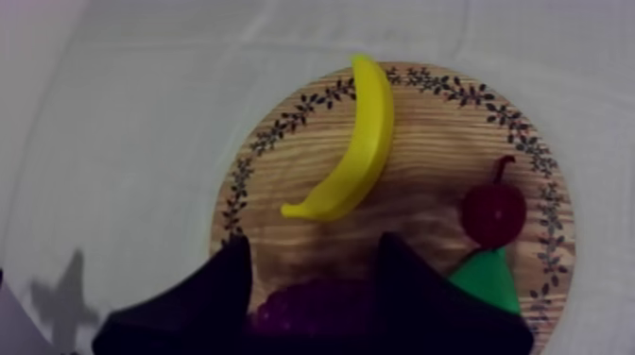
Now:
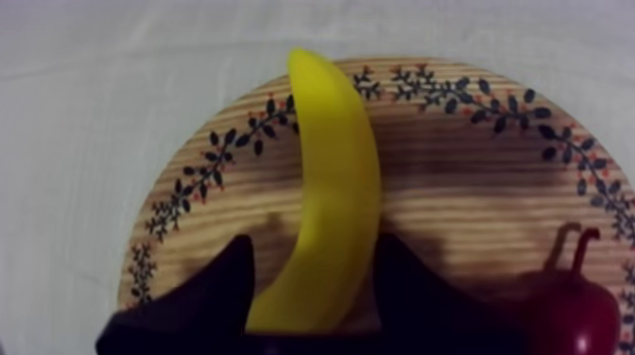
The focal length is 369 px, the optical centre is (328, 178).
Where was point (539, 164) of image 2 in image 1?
[484, 124]
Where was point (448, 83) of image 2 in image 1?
[437, 78]
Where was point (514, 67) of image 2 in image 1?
[480, 73]
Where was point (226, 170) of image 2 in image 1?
[309, 116]
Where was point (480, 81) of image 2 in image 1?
[455, 78]
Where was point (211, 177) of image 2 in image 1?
[299, 119]
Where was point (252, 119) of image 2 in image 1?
[327, 89]
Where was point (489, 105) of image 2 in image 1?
[458, 91]
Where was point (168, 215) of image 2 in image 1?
[267, 140]
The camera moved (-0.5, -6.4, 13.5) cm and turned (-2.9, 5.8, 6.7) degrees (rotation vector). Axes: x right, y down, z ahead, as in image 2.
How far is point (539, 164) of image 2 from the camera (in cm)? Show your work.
Match in image 1: (484, 124)
Lens distortion: too large to triangulate
Estimated depth ≈ 14.7 cm
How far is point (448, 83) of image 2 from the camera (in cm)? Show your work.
Match in image 1: (437, 78)
Lens distortion: too large to triangulate
Estimated depth ≈ 16.0 cm
